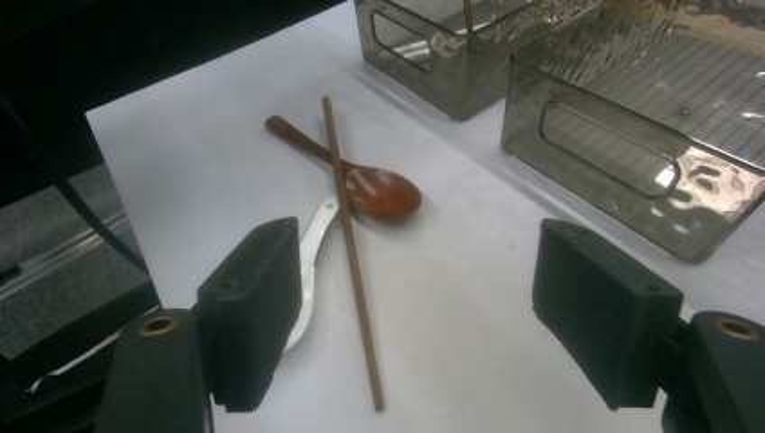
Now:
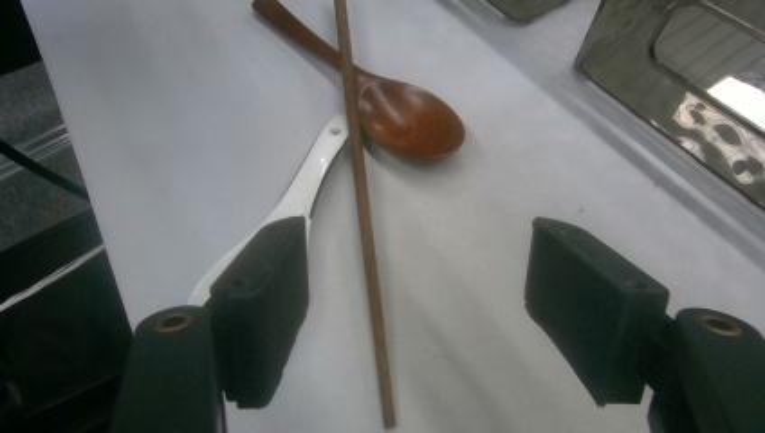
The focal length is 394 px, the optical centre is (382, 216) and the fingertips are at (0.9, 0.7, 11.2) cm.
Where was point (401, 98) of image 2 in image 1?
[375, 178]
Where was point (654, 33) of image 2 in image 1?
[540, 122]
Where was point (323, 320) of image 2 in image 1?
[326, 340]
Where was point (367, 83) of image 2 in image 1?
[351, 171]
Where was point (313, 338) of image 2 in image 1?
[318, 354]
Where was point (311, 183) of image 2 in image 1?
[313, 245]
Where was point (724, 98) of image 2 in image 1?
[594, 162]
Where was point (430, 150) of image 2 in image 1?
[398, 212]
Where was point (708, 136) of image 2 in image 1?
[595, 188]
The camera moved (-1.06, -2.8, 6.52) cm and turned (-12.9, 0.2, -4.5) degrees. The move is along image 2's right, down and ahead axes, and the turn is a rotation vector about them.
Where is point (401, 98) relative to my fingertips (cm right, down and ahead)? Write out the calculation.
Same point in image 1: (375, 178)
Lens distortion: small
Without the rotation = (375, 178) rotated by (12.9, -0.2, 4.5) degrees = (380, 84)
Shift in x = 380 - 401 = -21 px
Pixels from centre = 380 - 382 = -2 px
Depth = (focal length × move right - pixels from centre × move ahead) / shift = (394 × (-1.06) - (-2) × 6.52) / (-21) = (-417.64 - (-13.04)) / (-21) = -404.6 / (-21) = 19.3 cm
Right of the camera = (x - centre x) × depth / focal length = (401 - 382) × 19.3 / 394 = 0.9 cm
Down from the camera = (y - centre y) × depth / focal length = (98 - 216) × 19.3 / 394 = -5.8 cm
From the fingertips = (right, down, depth) - fingertips = (0.9, -5.8, 19.3) - (0.9, 0.7, 11.2) = (0.0, -6.5, 8.1) cm
Between the fingers? no
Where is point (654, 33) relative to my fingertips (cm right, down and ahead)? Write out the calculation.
Same point in image 1: (540, 122)
Lens distortion: small
Without the rotation = (540, 122) rotated by (12.9, -0.2, 4.5) degrees = (562, 36)
Shift in x = 562 - 654 = -92 px
Pixels from centre = 562 - 382 = 180 px
Depth = (focal length × move right - pixels from centre × move ahead) / shift = (394 × (-1.06) - 180 × 6.52) / (-92) = (-417.64 - 1173.6) / (-92) = -1591.24 / (-92) = 17.3 cm
Right of the camera ≈ 12.1 cm
Down from the camera ≈ -8.2 cm
From the fingertips = (right, down, depth) - fingertips = (12.1, -8.2, 17.3) - (0.9, 0.7, 11.2) = (11.2, -8.9, 6.1) cm
Between the fingers? no
